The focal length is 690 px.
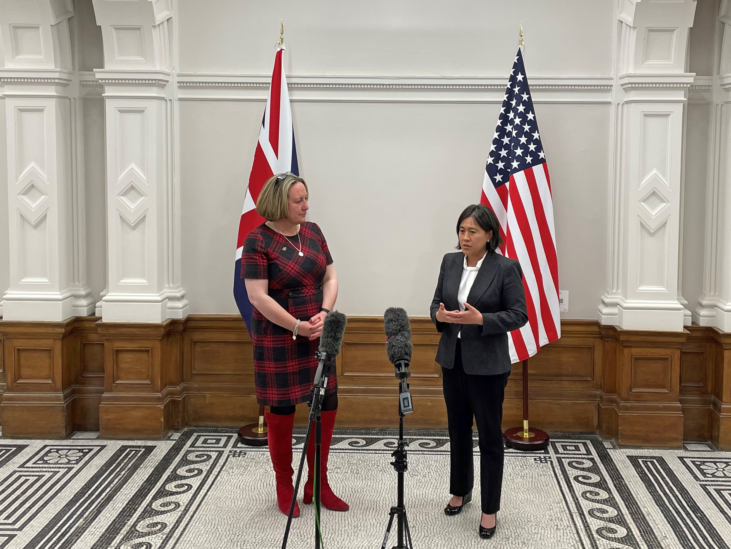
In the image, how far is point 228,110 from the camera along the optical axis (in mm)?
4918

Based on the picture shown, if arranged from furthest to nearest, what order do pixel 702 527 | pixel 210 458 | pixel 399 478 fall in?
pixel 210 458, pixel 702 527, pixel 399 478

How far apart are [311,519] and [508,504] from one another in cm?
109

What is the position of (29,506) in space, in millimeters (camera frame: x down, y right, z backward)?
(1259, -1830, -3770)

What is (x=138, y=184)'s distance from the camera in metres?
4.73

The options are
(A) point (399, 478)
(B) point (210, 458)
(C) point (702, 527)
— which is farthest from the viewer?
(B) point (210, 458)

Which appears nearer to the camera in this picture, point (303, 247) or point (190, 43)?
point (303, 247)

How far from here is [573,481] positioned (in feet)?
13.5

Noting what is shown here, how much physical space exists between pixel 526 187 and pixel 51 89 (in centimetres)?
327

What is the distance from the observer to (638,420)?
184 inches

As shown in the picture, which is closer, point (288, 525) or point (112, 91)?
point (288, 525)

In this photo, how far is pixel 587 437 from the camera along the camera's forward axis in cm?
487

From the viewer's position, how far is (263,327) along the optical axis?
349 cm

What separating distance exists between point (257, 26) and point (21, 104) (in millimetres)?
1699

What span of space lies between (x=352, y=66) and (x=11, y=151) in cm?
242

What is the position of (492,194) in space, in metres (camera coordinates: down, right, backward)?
(-0.53, 0.83, -4.55)

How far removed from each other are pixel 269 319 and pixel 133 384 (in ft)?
6.07

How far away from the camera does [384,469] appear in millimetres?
4293

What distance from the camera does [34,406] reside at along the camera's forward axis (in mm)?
4840

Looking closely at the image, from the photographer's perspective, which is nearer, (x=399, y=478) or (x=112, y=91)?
(x=399, y=478)

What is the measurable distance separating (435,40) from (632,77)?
53.1 inches

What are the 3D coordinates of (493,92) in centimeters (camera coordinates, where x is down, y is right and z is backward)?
(-127, 89, -484)

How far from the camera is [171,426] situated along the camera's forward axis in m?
4.98
